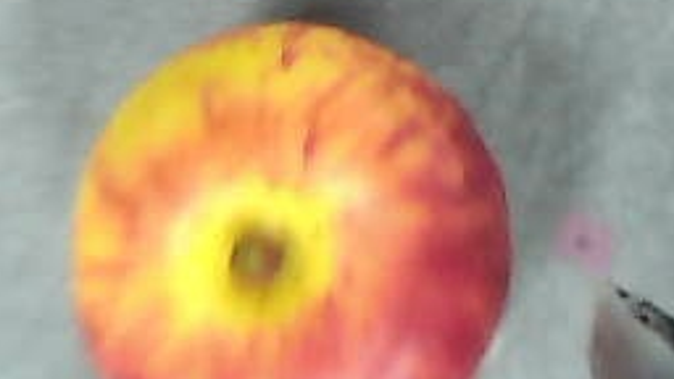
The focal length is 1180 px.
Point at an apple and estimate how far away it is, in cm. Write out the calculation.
Pixel: (290, 230)
Edges: (90, 154), (483, 351)
Apparent span = sqrt((483 - 90)^2 + (351 - 154)^2) = 440 px
Actual span ≈ 6.6 cm
Depth = focal length * actual span / apparent span = 1180 * 6.6 / 440 = 17.7 cm
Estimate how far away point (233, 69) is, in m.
0.177
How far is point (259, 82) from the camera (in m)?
0.174
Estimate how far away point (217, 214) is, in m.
0.174
